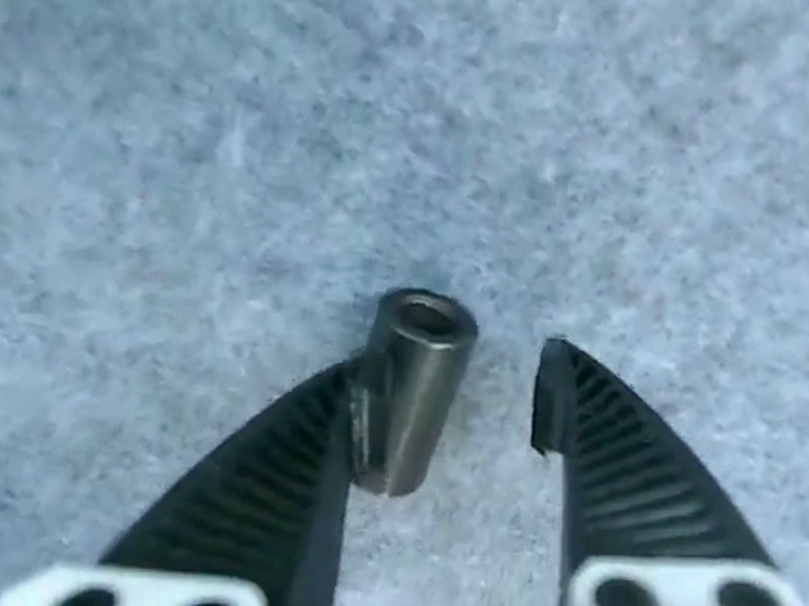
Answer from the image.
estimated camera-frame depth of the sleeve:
11.5 cm.
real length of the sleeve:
3.4 cm.
